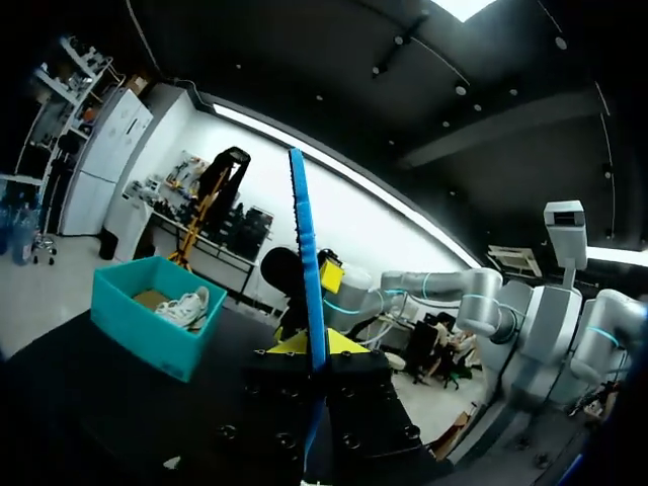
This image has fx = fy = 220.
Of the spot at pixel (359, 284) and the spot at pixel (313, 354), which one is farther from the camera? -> spot at pixel (359, 284)
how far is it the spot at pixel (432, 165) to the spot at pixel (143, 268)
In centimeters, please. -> 365.8
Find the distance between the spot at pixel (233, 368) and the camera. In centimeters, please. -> 49.6
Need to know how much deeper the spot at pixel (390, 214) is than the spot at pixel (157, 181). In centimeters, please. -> 114.2
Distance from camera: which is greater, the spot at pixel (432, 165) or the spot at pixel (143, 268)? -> spot at pixel (432, 165)
